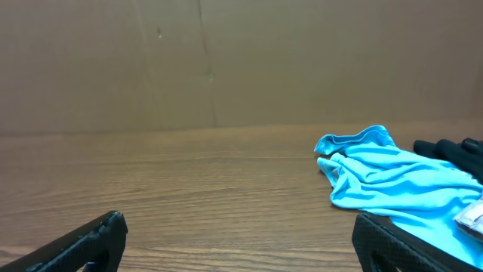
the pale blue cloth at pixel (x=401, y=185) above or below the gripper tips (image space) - Above.
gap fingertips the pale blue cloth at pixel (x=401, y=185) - 35 cm.
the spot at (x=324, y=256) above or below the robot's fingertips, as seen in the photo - Below.
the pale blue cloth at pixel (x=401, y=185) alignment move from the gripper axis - Right by 23 cm / down by 14 cm.
